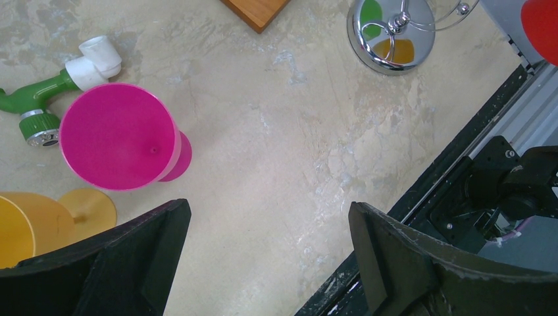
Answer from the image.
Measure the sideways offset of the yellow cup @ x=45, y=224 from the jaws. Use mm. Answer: 176 mm to the left, approximately.
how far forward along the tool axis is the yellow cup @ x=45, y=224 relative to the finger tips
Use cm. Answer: 2.7 cm forward.
